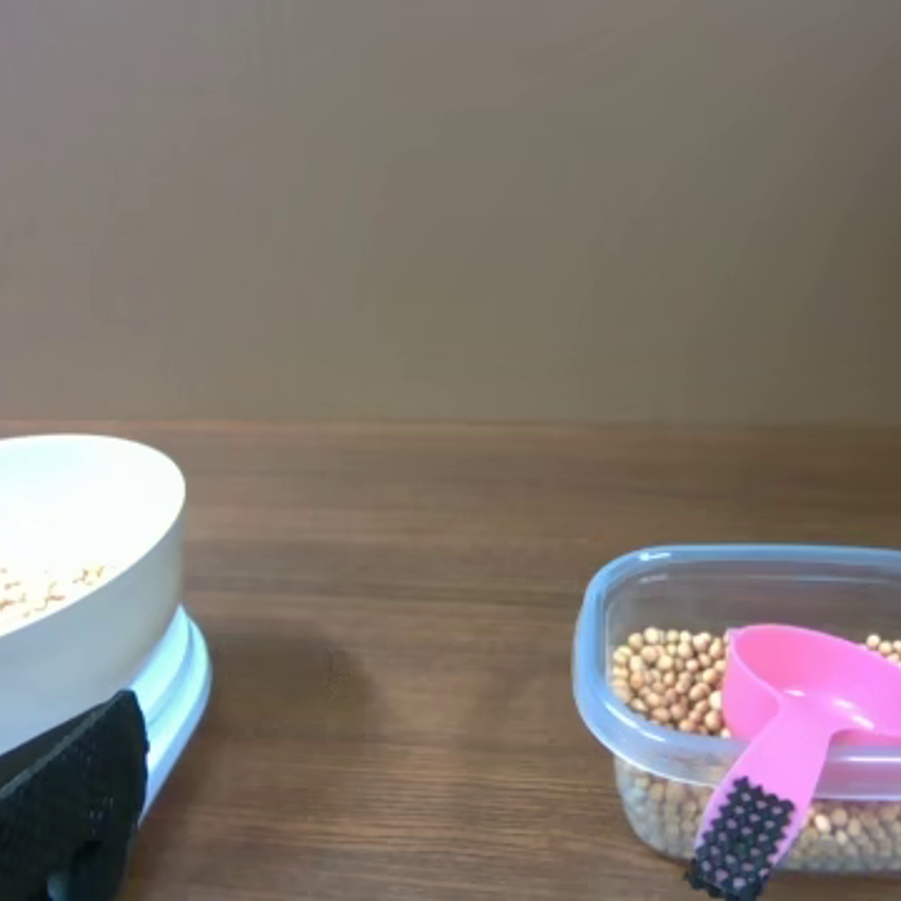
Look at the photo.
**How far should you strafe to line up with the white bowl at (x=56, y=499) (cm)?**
left by 22.9

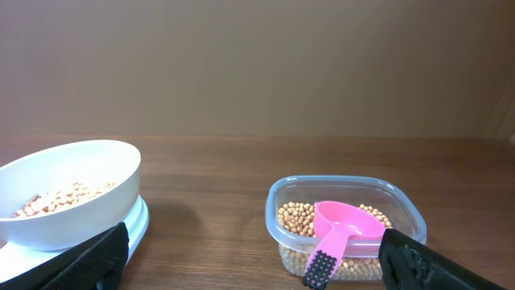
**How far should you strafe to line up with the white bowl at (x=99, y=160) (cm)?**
left by 22.9

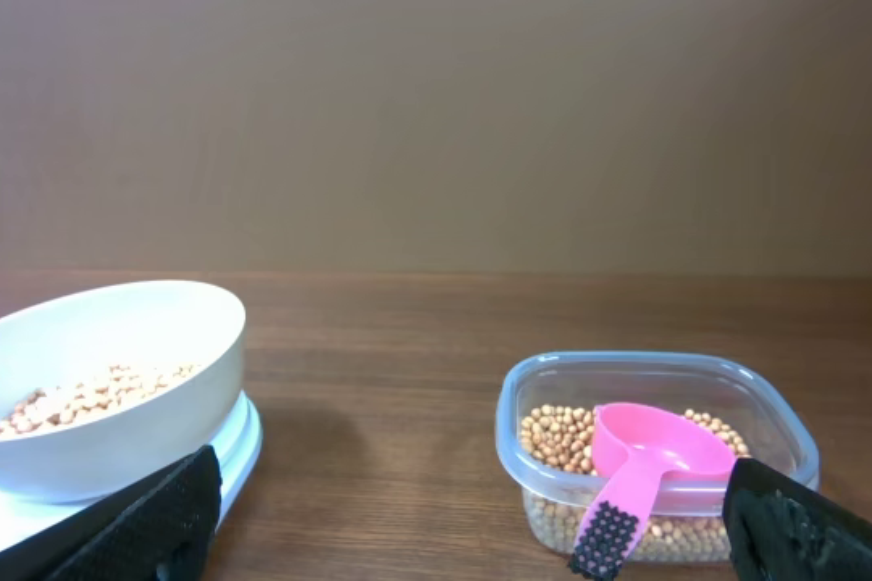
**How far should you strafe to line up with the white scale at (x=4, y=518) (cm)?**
left by 25.1

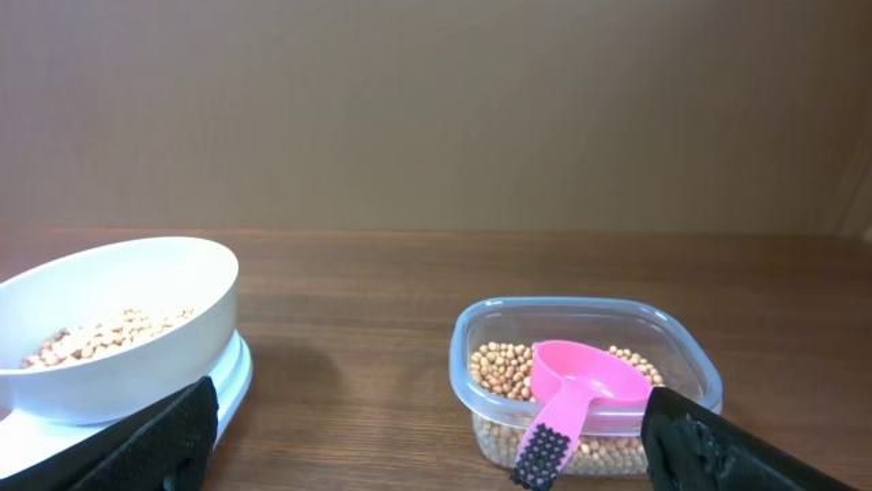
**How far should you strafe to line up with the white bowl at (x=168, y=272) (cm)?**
left by 22.9

